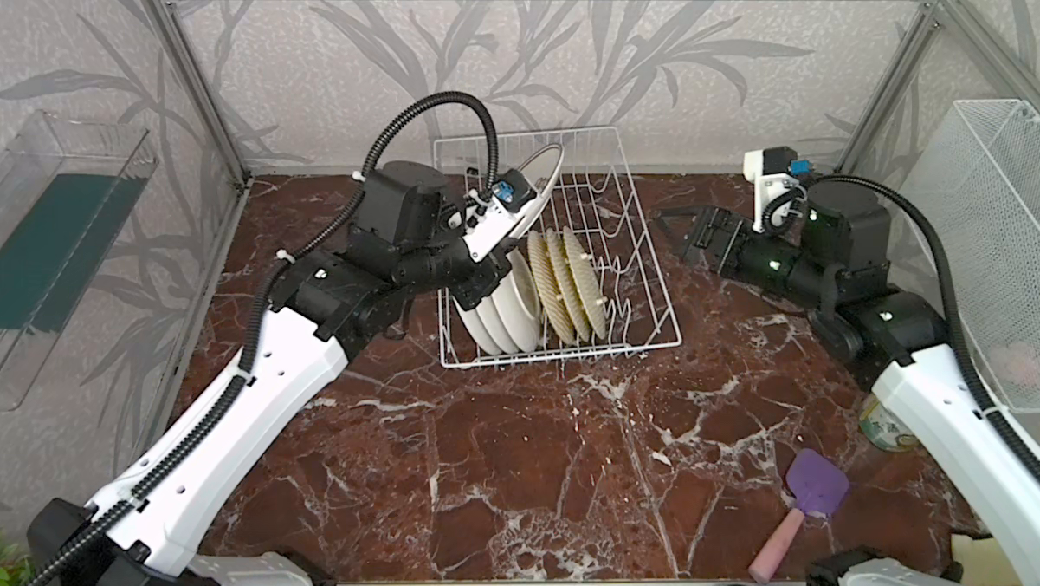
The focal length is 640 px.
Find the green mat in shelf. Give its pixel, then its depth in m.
(78, 224), 0.668 m
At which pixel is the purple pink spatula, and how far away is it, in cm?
(814, 485), 83.8 cm
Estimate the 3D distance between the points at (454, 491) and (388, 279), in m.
0.45
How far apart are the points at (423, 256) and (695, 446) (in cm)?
54.2
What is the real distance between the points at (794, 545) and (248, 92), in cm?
109.3
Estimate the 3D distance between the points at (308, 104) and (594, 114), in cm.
52.5
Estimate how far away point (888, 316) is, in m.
0.53
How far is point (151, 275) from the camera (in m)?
1.00
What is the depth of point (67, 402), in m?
0.82
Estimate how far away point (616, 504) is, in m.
0.85
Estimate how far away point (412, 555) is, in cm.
80.7
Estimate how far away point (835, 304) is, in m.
0.57
